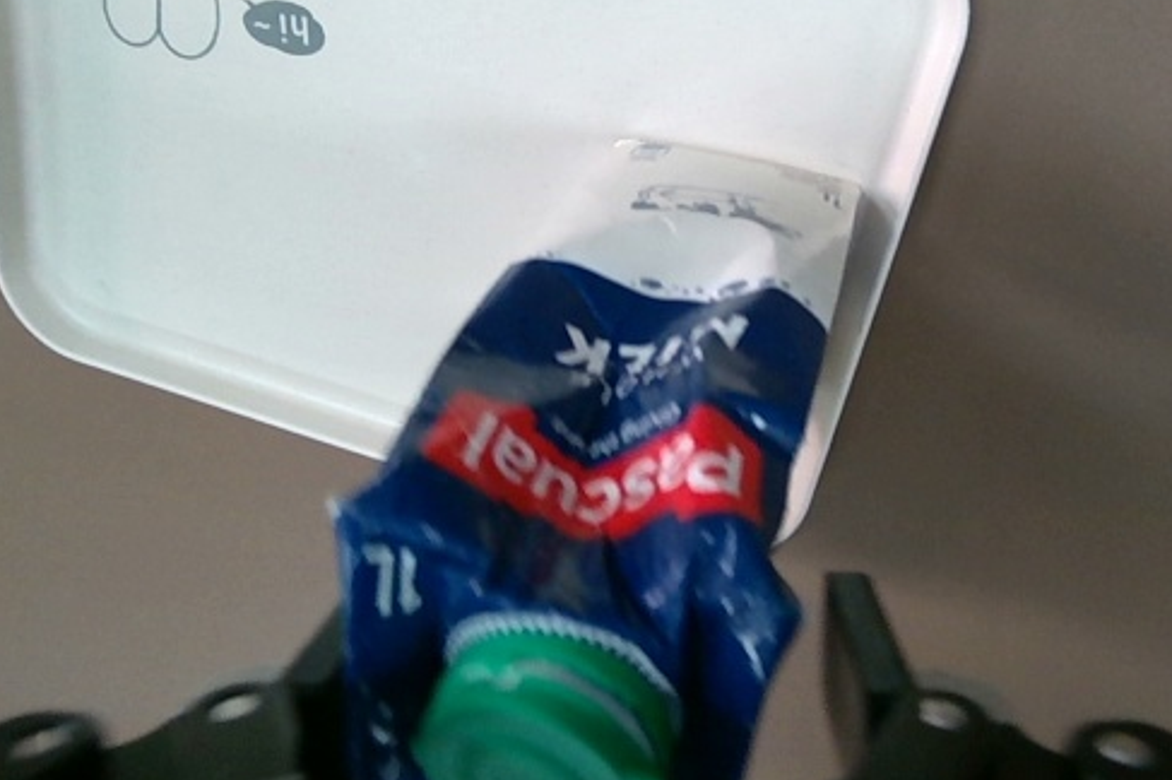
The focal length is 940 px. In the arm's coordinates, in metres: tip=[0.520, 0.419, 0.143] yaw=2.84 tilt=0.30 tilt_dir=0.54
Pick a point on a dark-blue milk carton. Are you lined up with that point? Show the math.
Dark-blue milk carton: at (610, 489)
Where the gripper would land: (736, 310)
Offset right in the picture ≈ 0.003 m
Offset up in the picture ≈ 0.037 m (measured in the arm's xy plane; from this camera angle, the point appears below the landing spot)
Picture right, in the arm's axes = (cos(yaw), sin(yaw)) = (cos(2.84), sin(2.84)) = (-0.955, 0.297)
Picture up, in the arm's axes = (-sin(yaw), cos(yaw)) = (-0.297, -0.955)
Move = offset right · picture right + offset up · picture up = 0.003 · (-0.955, 0.297) + 0.037 · (-0.297, -0.955) = (-0.014, -0.034) m
New position = tip + move = (0.520, 0.419) + (-0.014, -0.034) = (0.506, 0.385) m
Length of the move = √((-0.014)² + (-0.034)²) = 0.037 m
Lined up (within 0.02 m)? 0.037 ≥ 0.02, so no
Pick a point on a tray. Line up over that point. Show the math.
Tray: at (393, 54)
Where the gripper would land: (736, 310)
Offset right in the picture ≈ -0.109 m
Offset up in the picture ≈ 0.080 m
Picture right, in the arm's axes = (cos(yaw), sin(yaw)) = (cos(2.84), sin(2.84)) = (-0.955, 0.297)
Picture up, in the arm's axes = (-sin(yaw), cos(yaw)) = (-0.297, -0.955)
Move = offset right · picture right + offset up · picture up = -0.109 · (-0.955, 0.297) + 0.080 · (-0.297, -0.955) = (0.080, -0.109) m
New position = tip + move = (0.520, 0.419) + (0.080, -0.109) = (0.600, 0.310) m
Length of the move = √(0.080² + (-0.109)²) = 0.135 m
Lined up before moving (within 0.02 m)? 0.135 ≥ 0.02, so no
